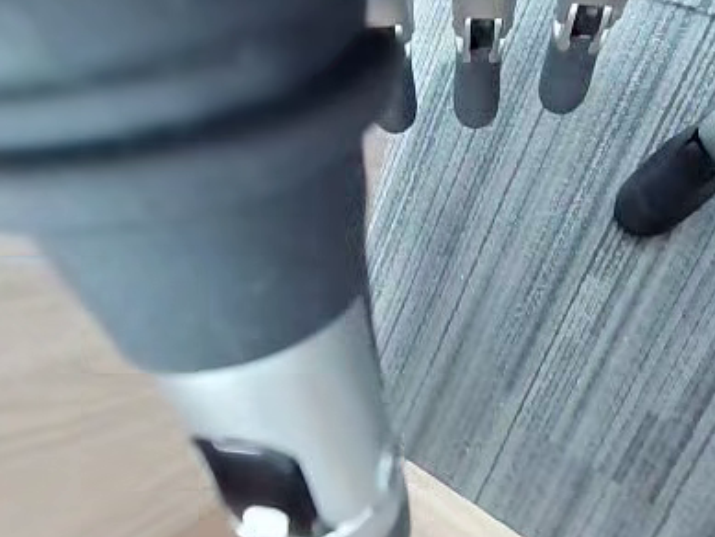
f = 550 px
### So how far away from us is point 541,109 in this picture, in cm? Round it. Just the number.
57

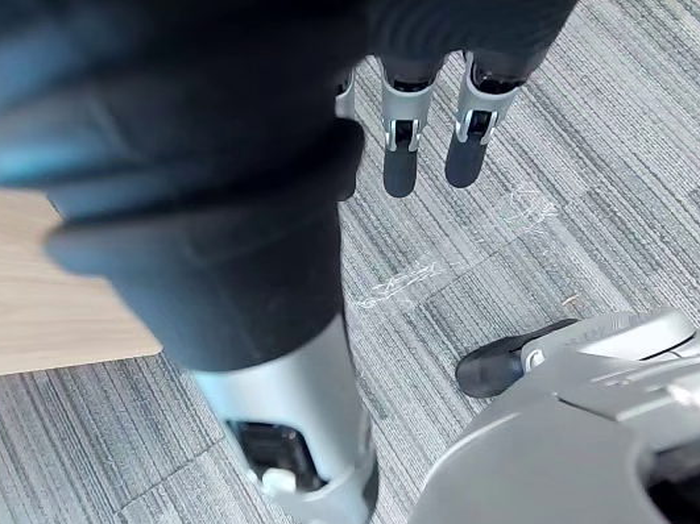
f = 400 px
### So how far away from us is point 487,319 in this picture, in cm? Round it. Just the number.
56

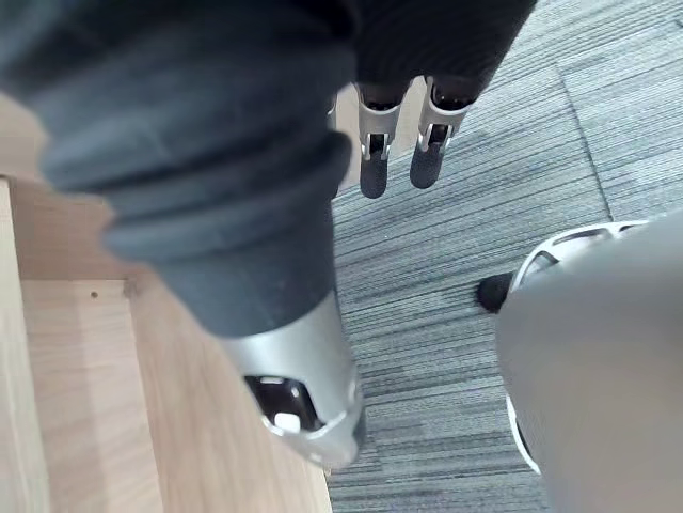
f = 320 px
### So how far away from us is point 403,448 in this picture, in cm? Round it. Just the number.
58

